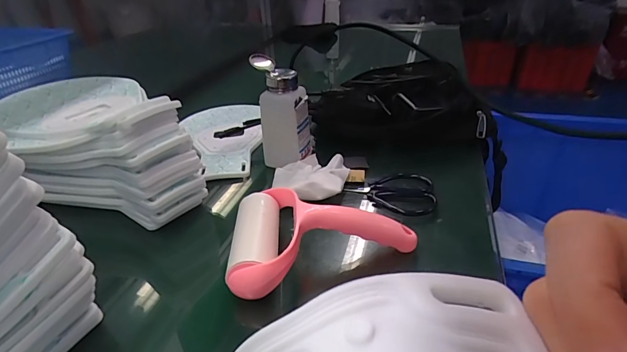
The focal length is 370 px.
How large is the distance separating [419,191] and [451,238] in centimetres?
7.8

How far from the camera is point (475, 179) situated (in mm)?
570

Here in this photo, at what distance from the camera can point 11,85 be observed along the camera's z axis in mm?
726

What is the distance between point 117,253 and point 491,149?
544 mm

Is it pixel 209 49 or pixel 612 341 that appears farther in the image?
pixel 209 49

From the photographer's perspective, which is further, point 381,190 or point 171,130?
point 381,190

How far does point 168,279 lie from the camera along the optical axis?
1.481 ft

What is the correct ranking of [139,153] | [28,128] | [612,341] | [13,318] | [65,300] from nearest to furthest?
1. [612,341]
2. [13,318]
3. [65,300]
4. [139,153]
5. [28,128]

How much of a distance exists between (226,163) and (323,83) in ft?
3.191

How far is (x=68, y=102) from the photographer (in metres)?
0.467

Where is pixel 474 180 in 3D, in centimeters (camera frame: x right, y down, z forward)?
(25.0, 0.8, 57.0)

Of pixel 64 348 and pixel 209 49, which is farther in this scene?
pixel 209 49

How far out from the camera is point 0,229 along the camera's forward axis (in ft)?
0.659

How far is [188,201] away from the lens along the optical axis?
16.69 inches

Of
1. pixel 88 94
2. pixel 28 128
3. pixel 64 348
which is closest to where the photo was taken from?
pixel 64 348

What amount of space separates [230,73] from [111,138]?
4.272 ft

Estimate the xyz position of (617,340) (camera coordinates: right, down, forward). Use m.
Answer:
(0.069, 0.037, 0.083)

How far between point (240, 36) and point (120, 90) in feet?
3.171

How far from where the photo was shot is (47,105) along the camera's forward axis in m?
0.456

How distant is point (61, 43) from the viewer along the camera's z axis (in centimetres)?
79.6

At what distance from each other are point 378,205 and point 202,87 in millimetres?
1565

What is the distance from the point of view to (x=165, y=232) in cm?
43.7

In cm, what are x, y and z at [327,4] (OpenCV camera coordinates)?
(4.8, -58.6, 124.9)
